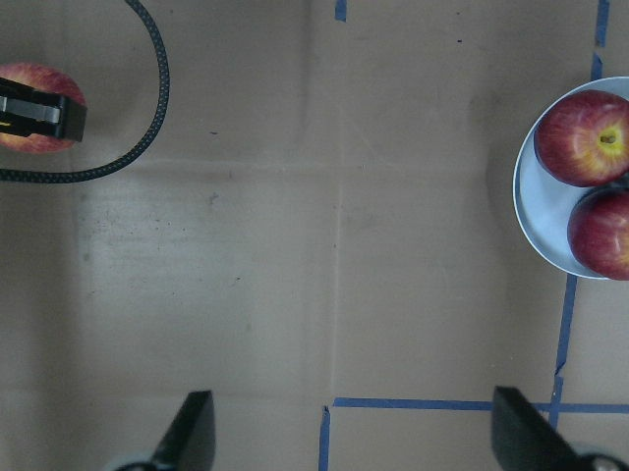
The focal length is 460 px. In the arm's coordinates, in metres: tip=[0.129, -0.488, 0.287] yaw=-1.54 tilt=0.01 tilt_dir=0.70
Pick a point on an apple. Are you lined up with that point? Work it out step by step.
Apple: at (582, 134)
Going straight down, the gripper lands at: (331, 264)
Gap right in the picture: about 0.196 m
Gap up in the picture: about 0.111 m
Picture right, in the arm's axes = (cos(yaw), sin(yaw)) = (cos(-1.54), sin(-1.54)) = (0.031, -1.000)
Picture up, in the arm's axes = (-sin(yaw), cos(yaw)) = (1.000, 0.031)
Move = gap right * picture right + gap up * picture up = 0.196 * (0.031, -1.000) + 0.111 * (1.000, 0.031) = (0.117, -0.193) m
New position = tip + move = (0.129, -0.488) + (0.117, -0.193) = (0.246, -0.681) m
Distance to move = sqrt(0.117^2 + (-0.193)^2) = 0.226 m
Lined up (within 0.02 m)? 0.226 >= 0.02, so no
